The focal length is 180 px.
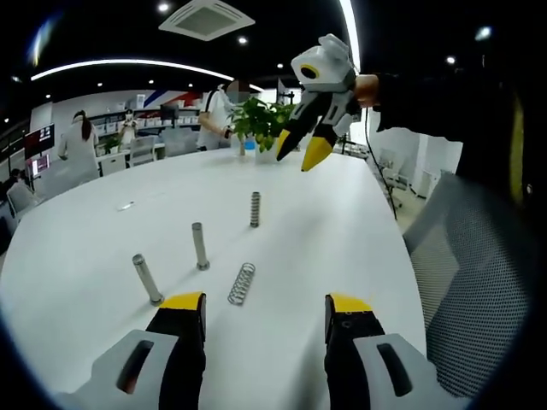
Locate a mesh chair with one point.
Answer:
[478, 283]

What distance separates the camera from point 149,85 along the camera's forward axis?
3647 millimetres

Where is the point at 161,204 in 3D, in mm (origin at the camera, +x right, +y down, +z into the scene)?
(-244, -18, 359)

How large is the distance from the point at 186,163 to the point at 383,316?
940 mm

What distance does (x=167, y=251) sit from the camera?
22.0 centimetres

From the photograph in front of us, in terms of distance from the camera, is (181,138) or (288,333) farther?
(181,138)

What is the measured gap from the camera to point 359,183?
0.65 m

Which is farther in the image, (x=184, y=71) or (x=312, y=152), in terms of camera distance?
(x=184, y=71)

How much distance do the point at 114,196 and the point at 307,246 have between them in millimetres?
551

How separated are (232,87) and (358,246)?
72.19 inches

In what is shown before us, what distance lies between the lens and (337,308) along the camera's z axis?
88 mm

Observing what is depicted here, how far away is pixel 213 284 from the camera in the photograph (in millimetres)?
180

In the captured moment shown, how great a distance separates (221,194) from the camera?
1.426ft

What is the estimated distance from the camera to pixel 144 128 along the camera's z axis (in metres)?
3.86

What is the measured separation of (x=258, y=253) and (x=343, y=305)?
15.8 centimetres

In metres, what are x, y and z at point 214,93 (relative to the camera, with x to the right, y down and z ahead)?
(-0.516, -1.127, 1.388)

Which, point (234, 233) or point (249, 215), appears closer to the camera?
point (234, 233)

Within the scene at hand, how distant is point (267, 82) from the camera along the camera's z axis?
4.66 m
